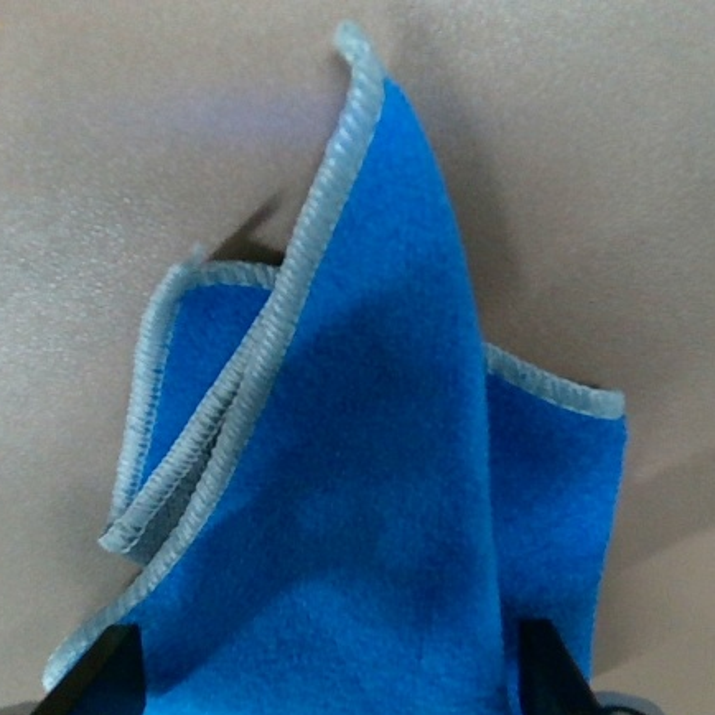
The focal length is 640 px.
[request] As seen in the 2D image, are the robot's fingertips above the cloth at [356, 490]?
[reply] No.
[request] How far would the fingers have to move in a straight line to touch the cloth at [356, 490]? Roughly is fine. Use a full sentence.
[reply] The cloth at [356, 490] is located 0.05 m from the end effector's fingertips.
